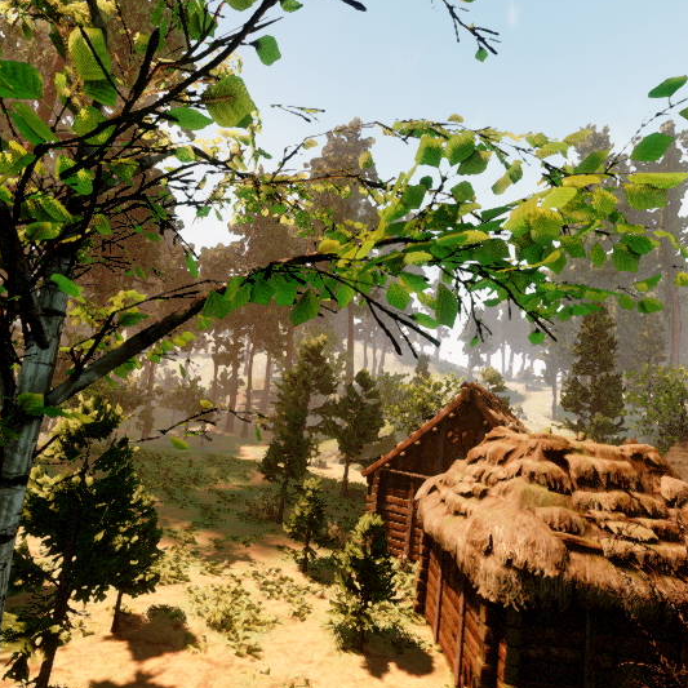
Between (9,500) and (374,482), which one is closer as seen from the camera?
(9,500)

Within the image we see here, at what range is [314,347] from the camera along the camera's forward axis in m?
33.7

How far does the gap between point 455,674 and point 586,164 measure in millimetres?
12383

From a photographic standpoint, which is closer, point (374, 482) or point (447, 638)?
point (447, 638)

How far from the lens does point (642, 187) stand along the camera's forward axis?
90.4 inches

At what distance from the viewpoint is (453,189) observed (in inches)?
177

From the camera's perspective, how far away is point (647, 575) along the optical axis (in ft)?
29.2

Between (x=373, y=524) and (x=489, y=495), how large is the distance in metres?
3.33

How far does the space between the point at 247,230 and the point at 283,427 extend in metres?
37.1

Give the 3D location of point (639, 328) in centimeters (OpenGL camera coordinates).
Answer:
(5401, 283, -7803)

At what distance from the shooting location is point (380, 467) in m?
19.7

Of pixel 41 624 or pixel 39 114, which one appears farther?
pixel 39 114

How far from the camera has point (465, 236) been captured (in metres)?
2.48

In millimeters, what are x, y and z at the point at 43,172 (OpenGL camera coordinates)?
(-2135, 1216, -2839)

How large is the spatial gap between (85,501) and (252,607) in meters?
7.54

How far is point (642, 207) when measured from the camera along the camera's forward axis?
7.93ft

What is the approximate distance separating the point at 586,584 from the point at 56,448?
1122 cm

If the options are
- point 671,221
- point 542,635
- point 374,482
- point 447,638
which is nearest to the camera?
point 542,635

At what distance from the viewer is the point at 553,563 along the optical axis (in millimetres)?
8626

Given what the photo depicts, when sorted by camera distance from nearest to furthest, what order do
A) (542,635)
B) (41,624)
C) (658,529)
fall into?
(41,624) < (542,635) < (658,529)

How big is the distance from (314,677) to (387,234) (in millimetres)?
11262

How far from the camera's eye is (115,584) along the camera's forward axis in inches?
318

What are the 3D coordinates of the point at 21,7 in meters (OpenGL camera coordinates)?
(-4.97, 5.18, -6.15)
